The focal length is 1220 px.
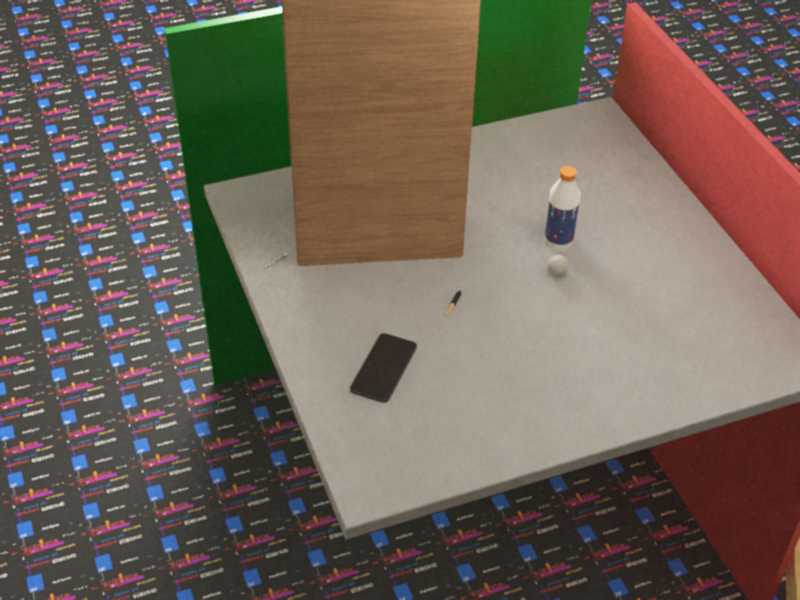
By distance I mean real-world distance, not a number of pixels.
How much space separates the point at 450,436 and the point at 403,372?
159 millimetres

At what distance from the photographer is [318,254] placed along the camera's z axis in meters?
2.316

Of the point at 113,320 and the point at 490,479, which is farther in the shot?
the point at 113,320

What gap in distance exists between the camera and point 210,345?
304.8cm

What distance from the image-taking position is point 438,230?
2303 millimetres

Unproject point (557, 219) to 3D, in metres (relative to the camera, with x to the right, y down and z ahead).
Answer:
(0.299, -0.153, 2.322)

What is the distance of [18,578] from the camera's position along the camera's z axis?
2735 millimetres

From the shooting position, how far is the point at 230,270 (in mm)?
2903

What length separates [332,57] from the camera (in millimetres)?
2014

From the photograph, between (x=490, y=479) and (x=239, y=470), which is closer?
(x=490, y=479)

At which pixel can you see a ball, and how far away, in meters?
(558,265), 2.294 meters

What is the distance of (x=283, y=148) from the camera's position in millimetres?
2715

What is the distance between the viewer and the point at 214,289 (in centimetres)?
292.6

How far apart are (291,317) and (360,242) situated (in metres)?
0.200

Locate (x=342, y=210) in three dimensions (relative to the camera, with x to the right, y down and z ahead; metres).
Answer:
(-0.105, -0.164, 2.246)

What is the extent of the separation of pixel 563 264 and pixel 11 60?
2.618 m

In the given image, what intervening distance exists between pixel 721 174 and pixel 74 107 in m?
2.364

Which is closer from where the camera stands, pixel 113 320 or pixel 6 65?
pixel 113 320

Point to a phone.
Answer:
[383, 368]
